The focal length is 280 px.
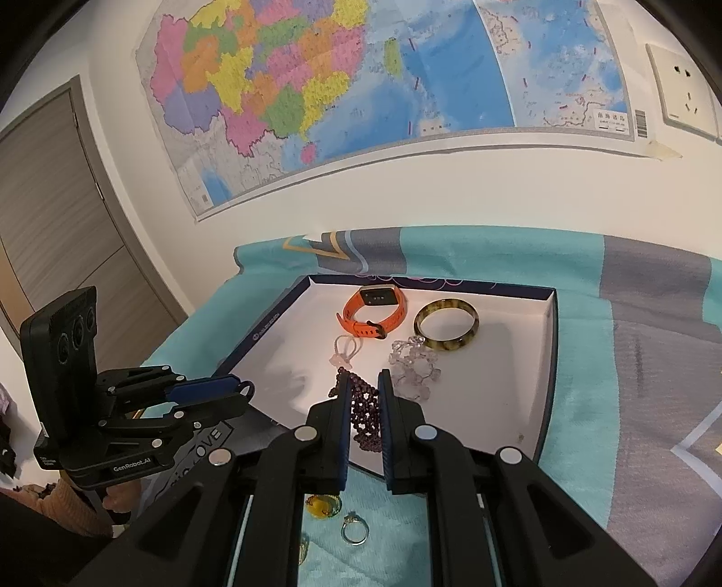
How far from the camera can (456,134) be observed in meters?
0.24

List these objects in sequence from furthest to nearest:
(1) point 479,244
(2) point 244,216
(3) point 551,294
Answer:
(2) point 244,216 > (1) point 479,244 > (3) point 551,294

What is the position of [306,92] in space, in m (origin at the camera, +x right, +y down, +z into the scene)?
(-0.074, -0.291, 0.275)

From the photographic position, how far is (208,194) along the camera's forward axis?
54.9 centimetres

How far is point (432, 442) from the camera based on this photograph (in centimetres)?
7.2

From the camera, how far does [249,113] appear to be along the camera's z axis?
33.6 cm

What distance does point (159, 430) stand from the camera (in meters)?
0.12

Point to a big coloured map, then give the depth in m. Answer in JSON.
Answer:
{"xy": [361, 90], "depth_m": 0.248}

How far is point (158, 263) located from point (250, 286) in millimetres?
1064

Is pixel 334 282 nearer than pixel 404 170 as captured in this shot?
No

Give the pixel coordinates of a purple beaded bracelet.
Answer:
[364,415]

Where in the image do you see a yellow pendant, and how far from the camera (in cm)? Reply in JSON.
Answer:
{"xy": [321, 504], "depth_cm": 15.3}

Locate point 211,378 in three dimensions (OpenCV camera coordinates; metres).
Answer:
(-0.114, 0.050, 0.182)

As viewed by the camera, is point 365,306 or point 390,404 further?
point 365,306

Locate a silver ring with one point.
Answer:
(354, 532)

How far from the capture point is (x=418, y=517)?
13.5 centimetres

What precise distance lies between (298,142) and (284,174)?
0.07 metres

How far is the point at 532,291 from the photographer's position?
0.697 ft

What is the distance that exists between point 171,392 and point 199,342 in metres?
0.26

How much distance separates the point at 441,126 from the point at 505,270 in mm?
178

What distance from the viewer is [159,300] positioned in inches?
45.99
